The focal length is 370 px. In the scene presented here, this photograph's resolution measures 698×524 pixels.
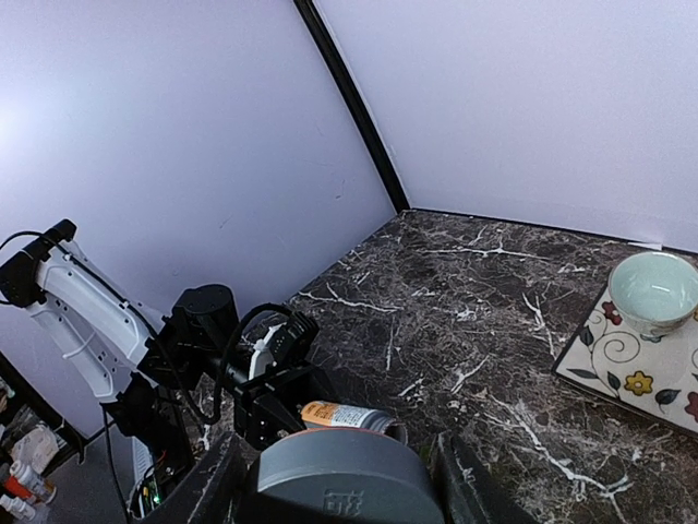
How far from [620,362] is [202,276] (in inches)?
29.71

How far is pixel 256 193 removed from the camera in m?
0.80

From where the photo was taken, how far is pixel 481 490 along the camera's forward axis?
2.49 inches

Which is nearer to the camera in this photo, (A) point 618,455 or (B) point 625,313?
(A) point 618,455

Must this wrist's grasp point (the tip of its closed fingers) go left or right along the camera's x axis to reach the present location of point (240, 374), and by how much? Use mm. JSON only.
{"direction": "left", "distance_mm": 107}

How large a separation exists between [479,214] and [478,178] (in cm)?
9.2

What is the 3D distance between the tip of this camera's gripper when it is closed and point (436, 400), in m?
0.38

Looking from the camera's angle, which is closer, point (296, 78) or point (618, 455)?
point (618, 455)

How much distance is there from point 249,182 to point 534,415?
0.69 m

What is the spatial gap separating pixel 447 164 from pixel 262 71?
0.46 metres

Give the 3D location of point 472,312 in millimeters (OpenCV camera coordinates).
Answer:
(200, 74, 531)

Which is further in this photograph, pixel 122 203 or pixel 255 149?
pixel 255 149

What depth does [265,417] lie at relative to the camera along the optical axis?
330 millimetres

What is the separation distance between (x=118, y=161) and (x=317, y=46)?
531 mm

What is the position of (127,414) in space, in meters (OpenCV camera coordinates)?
(-0.326, 0.233, 0.481)

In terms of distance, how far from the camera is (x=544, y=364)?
15.51 inches

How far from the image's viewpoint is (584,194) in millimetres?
529

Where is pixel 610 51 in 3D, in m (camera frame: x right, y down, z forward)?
(0.366, -0.284, 0.355)

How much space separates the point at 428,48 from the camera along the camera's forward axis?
2.002ft

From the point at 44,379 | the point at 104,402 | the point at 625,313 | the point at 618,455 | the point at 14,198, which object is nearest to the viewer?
the point at 618,455

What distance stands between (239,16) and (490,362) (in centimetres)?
83.4

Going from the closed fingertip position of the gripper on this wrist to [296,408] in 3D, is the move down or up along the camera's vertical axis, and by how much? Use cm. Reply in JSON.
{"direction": "down", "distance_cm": 11.0}

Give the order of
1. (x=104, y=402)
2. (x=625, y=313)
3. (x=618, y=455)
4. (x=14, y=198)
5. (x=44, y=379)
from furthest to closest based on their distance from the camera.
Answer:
(x=44, y=379) > (x=14, y=198) > (x=104, y=402) > (x=625, y=313) > (x=618, y=455)

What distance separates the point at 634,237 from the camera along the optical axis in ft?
1.58

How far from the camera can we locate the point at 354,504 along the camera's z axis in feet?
0.22

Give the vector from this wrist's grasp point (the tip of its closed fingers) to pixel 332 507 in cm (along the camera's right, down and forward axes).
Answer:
(-0.2, -0.1, -2.7)

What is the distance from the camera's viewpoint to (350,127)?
2.922ft
